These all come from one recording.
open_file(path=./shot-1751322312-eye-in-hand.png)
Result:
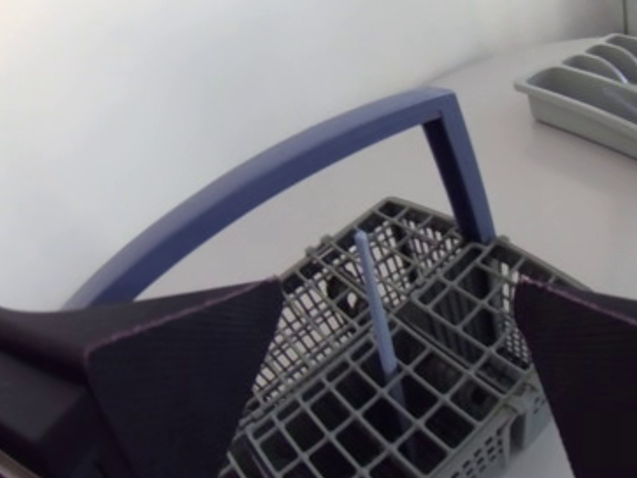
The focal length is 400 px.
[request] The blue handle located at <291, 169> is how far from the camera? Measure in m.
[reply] 0.121 m
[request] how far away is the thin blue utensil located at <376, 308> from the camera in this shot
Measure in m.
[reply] 0.139 m
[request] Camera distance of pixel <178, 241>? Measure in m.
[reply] 0.112 m
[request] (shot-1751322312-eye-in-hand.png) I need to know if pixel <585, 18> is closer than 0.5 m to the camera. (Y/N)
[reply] N
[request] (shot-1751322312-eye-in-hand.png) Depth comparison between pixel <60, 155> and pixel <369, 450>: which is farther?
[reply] pixel <60, 155>
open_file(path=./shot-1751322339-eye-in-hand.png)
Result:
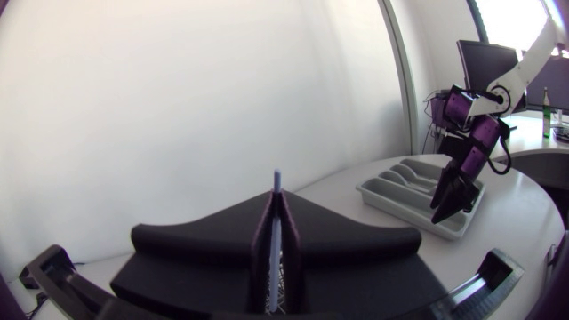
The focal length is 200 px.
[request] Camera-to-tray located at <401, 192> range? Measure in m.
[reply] 0.487 m
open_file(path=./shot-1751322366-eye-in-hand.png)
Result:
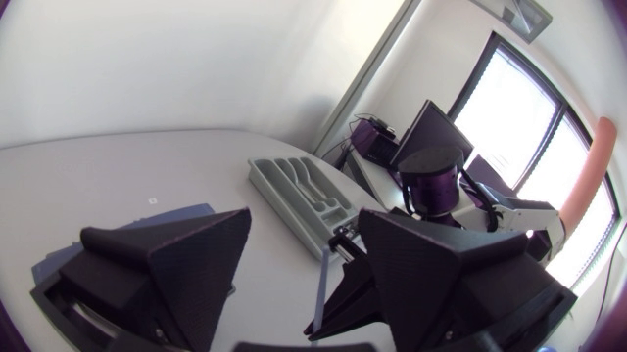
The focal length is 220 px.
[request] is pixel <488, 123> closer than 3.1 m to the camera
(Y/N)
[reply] Y
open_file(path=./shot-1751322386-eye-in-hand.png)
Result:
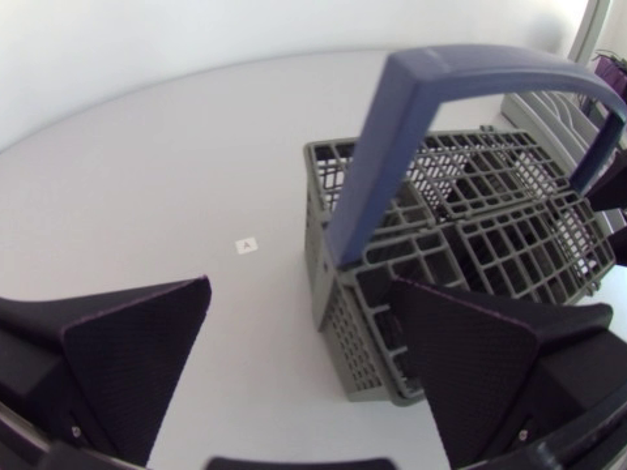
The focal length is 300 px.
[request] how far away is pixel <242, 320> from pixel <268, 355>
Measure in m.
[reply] 0.036 m
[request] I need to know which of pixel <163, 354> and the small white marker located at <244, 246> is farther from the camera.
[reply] the small white marker located at <244, 246>
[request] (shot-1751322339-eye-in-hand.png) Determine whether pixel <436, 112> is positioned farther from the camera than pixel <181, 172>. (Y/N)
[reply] Y
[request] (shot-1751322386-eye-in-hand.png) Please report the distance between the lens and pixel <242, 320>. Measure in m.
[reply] 0.231 m
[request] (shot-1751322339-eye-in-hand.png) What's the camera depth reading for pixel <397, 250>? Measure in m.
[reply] 0.038 m
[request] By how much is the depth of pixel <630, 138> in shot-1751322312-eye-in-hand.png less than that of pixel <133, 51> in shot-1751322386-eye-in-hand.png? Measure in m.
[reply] 0.050 m
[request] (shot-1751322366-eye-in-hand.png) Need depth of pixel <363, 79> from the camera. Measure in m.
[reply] 0.895 m
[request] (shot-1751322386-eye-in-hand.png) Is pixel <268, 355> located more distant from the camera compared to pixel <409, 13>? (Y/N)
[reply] N
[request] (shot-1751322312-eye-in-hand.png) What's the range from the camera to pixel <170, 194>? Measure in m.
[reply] 0.590 m
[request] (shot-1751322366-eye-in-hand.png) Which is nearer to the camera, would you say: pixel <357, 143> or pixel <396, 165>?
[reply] pixel <396, 165>
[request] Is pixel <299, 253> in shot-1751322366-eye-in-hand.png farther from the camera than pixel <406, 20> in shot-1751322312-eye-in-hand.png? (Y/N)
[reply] N
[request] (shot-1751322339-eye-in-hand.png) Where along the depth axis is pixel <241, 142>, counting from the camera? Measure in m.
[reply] 0.672 m
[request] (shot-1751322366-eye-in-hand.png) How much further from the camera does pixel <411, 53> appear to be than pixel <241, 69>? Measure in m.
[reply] 1.199 m
